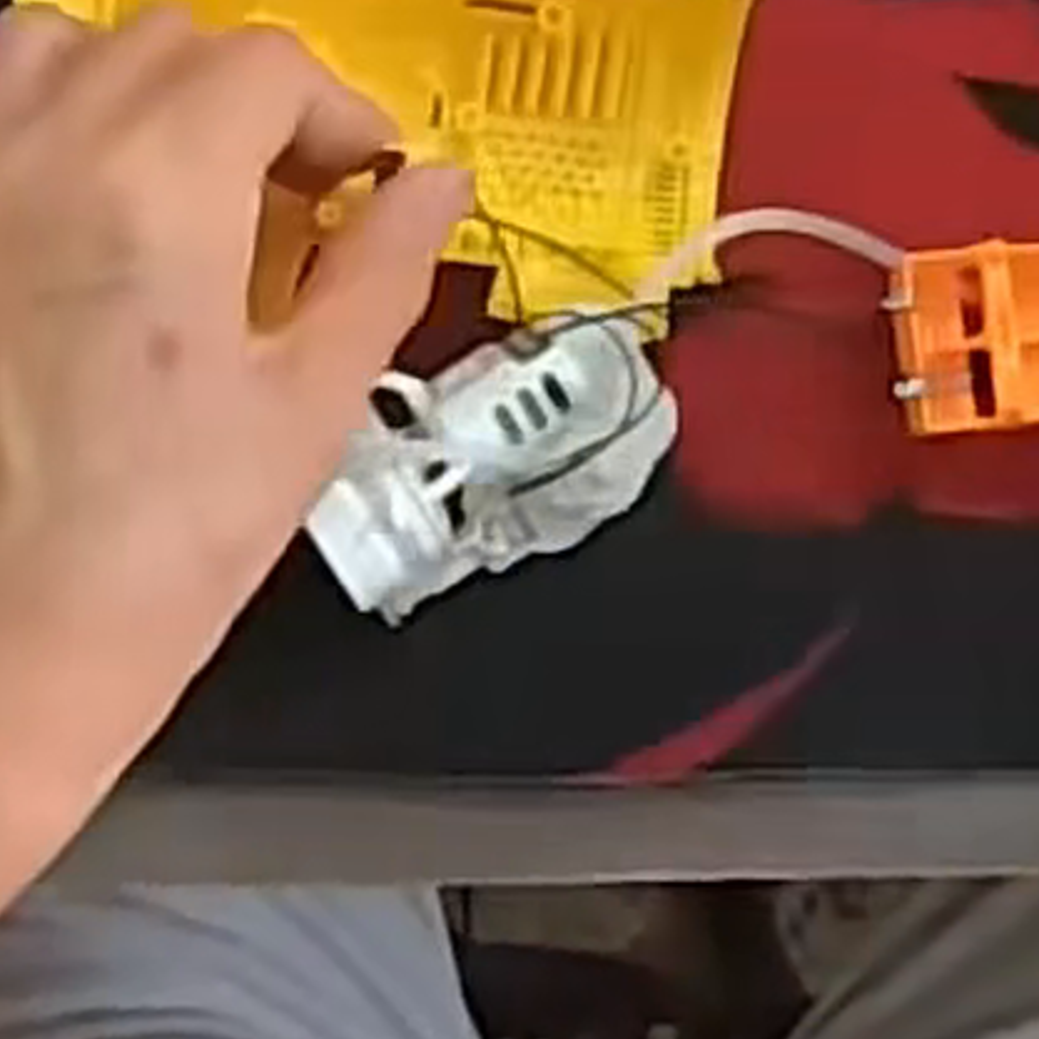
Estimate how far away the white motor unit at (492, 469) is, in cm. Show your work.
Endpoints: (310, 544), (671, 390)
True size ≈ 7.1 cm
Size in pixels = sqrt((671 - 310)^2 + (544 - 390)^2) = 392 px
Focal length ≈ 2000 px
Depth = focal length * true size / size in pixels = 2000 * 7.1 / 392 = 36.2 cm
